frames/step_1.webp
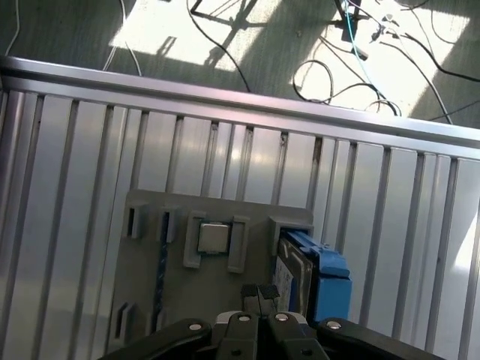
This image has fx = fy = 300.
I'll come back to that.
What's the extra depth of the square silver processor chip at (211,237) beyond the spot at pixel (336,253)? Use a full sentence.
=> From the viewpoint, the square silver processor chip at (211,237) is farther than the spot at pixel (336,253) by approximately 0.131 metres.
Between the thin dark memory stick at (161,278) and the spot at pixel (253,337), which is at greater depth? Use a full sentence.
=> When the thin dark memory stick at (161,278) and the spot at pixel (253,337) are compared by camera distance, the farther is the thin dark memory stick at (161,278).
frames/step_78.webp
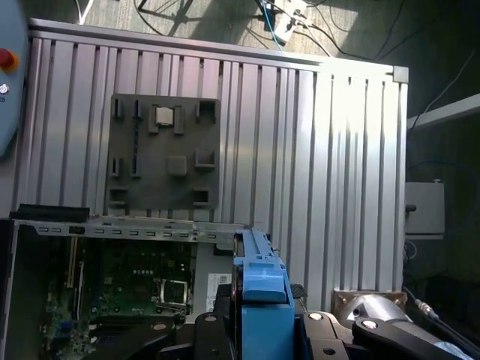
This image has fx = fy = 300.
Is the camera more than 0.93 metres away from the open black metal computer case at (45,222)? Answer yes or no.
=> no
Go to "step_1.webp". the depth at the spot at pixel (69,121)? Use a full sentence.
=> The distance between the lens and the spot at pixel (69,121) is 0.336 metres.
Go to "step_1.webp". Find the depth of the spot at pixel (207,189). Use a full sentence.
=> The spot at pixel (207,189) has a depth from the camera of 0.337 metres.
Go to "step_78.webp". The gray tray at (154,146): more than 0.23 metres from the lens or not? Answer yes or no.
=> yes
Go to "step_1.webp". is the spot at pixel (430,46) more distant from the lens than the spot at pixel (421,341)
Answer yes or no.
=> yes
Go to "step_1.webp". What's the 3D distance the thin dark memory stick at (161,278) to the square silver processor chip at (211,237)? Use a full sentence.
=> distance from the thin dark memory stick at (161,278) to the square silver processor chip at (211,237) is roughly 0.068 metres
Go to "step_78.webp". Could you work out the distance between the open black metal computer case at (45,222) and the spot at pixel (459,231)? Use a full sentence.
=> The spot at pixel (459,231) lies at a distance from the open black metal computer case at (45,222) of about 1.962 metres.
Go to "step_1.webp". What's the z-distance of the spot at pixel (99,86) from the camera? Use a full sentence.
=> The spot at pixel (99,86) has a depth from the camera of 0.336 metres.
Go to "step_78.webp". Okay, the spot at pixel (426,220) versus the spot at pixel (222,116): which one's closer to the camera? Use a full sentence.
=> Comparing the spot at pixel (426,220) and the spot at pixel (222,116), the smaller distance from the camera belongs to the spot at pixel (222,116).
